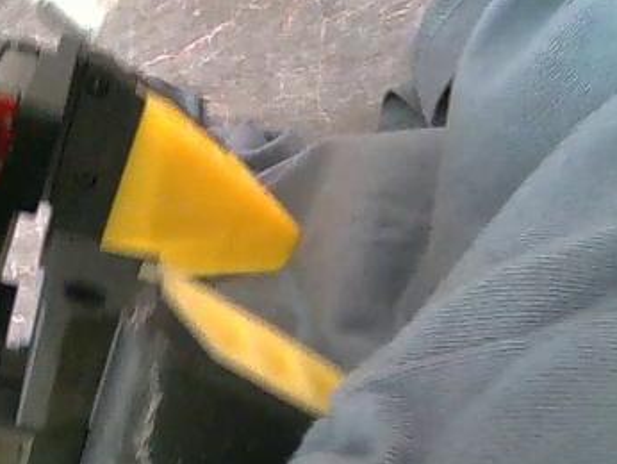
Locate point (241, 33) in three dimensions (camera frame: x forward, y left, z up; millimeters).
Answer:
(322, 31, 89)

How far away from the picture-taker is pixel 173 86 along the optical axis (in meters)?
0.332

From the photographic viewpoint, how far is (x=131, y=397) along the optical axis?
90 mm

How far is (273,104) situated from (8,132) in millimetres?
177

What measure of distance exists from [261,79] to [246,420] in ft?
0.767

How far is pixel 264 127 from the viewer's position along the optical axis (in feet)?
0.987

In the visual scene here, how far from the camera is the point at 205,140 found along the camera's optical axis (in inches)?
7.77

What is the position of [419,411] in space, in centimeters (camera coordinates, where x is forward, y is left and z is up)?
(9.7, -1.5, -2.5)

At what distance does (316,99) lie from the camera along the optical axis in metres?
0.291

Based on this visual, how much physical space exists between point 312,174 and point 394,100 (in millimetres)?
61

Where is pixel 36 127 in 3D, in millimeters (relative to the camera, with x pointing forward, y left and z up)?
(135, 54, 21)

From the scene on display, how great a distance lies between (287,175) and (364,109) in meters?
0.064

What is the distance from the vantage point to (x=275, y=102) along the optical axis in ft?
0.989

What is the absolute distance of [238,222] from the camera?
20.1cm

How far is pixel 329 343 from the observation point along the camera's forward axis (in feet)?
0.617

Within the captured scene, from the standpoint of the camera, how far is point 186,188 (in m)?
0.190
